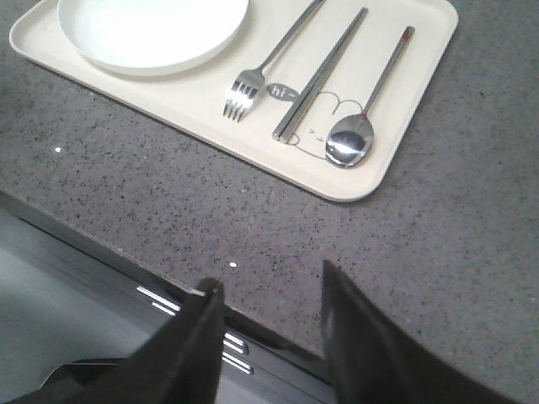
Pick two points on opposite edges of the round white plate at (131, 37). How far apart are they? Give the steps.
Real span ≈ 15.6 cm
Edges: (66, 37), (232, 37)
Apparent span = 232 - 66 = 166 px
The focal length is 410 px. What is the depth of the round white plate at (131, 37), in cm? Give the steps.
Depth = focal length * real span / apparent span = 410 * 15.6 / 166 = 38.5 cm
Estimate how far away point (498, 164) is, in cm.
34.2
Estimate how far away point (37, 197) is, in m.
0.324
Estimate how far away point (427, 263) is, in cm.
29.9
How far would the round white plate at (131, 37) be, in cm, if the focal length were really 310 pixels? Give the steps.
Depth = focal length * real span / apparent span = 310 * 15.6 / 166 = 29.1 cm
